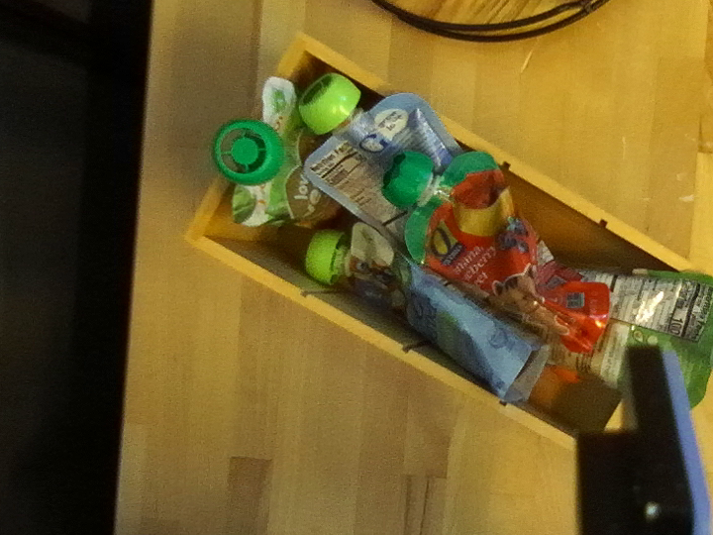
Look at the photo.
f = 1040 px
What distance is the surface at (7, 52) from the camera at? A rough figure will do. 84 cm, roughly.
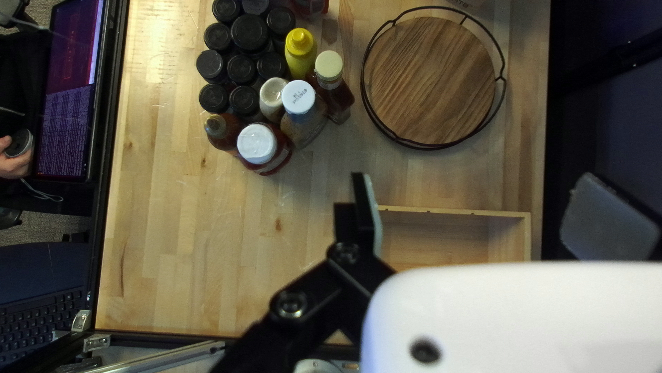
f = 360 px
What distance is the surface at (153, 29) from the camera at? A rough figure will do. 66 cm, roughly.
